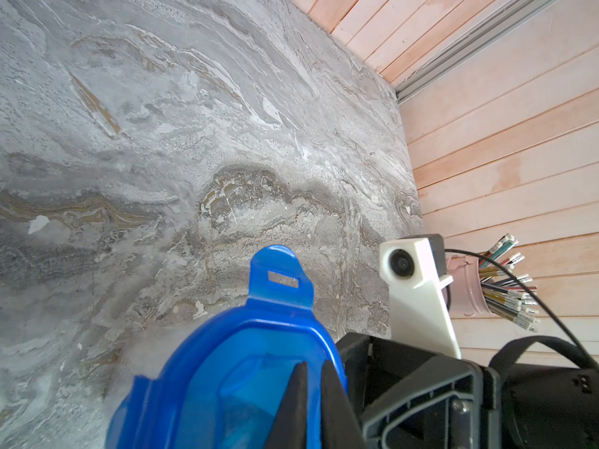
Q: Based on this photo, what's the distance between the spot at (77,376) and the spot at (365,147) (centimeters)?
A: I get 45.6 centimeters.
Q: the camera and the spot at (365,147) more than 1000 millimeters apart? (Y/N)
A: N
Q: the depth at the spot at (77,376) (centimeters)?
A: The depth is 16.4 centimeters.
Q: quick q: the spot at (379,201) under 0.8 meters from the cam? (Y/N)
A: Y
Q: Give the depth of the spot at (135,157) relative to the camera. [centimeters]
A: 21.6 centimeters or so.
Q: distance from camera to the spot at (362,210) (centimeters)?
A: The depth is 40.8 centimeters.
